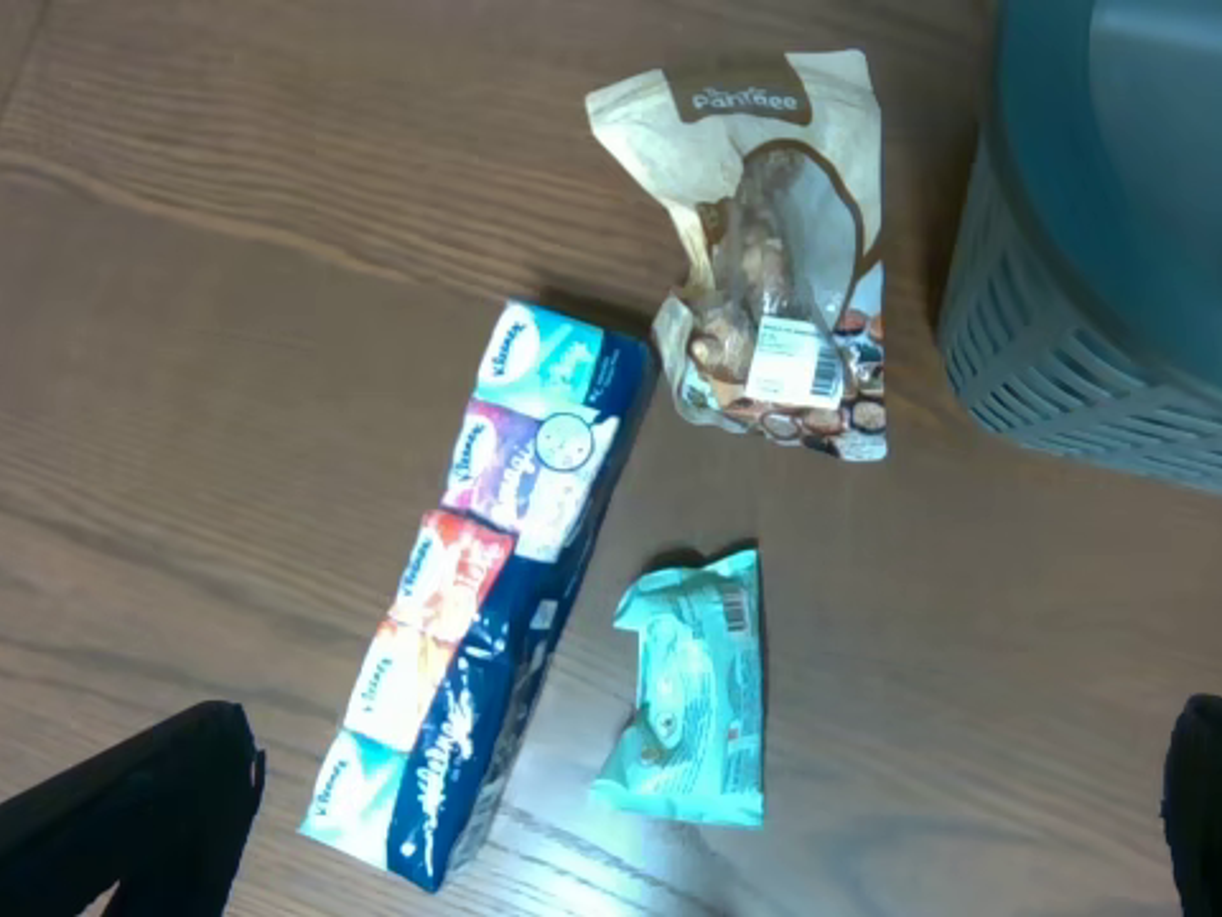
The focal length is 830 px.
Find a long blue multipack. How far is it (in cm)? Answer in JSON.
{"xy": [451, 676], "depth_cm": 36.7}
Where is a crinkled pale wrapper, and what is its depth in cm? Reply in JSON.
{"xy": [683, 156], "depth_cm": 40.6}
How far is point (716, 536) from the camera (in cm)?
42.5
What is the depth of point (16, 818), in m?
0.06
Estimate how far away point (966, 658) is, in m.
0.41
